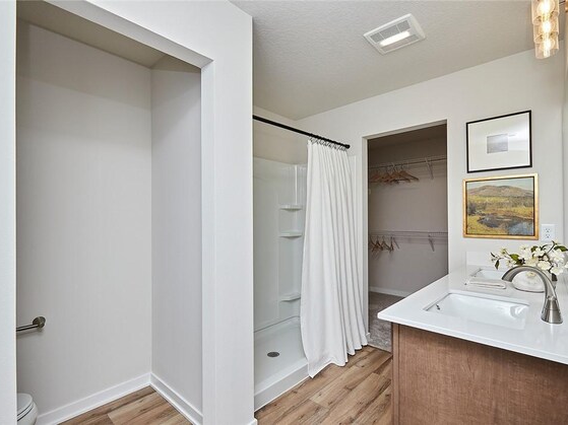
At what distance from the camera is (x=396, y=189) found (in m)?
4.73

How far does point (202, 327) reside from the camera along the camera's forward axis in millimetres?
1701

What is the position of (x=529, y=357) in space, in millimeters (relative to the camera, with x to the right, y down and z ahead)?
(903, 533, 1048)

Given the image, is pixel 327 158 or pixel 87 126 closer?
pixel 87 126

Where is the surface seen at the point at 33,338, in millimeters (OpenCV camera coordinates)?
(-1542, 776, 1905)

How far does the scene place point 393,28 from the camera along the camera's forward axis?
1.93m

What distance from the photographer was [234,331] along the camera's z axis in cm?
169

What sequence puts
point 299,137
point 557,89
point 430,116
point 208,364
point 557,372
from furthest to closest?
1. point 299,137
2. point 430,116
3. point 557,89
4. point 208,364
5. point 557,372

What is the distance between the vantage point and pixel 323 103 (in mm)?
3167

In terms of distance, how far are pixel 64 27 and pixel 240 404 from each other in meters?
2.54

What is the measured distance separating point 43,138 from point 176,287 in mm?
1263

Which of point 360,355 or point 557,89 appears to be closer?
point 557,89

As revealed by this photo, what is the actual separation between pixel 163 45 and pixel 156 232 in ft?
4.45

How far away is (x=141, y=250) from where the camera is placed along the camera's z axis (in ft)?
7.77

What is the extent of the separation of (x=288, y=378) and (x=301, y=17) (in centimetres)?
247

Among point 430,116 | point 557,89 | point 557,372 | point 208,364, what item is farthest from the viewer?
point 430,116

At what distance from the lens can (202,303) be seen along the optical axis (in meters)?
1.68

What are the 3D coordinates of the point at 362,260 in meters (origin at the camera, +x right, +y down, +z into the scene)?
(0.82, 0.50, 3.08)

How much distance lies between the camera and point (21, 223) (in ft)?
6.12

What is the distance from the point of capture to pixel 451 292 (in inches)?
64.6

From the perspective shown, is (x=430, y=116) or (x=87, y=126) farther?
(x=430, y=116)

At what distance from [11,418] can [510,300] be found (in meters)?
2.08

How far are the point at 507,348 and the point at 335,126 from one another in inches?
107
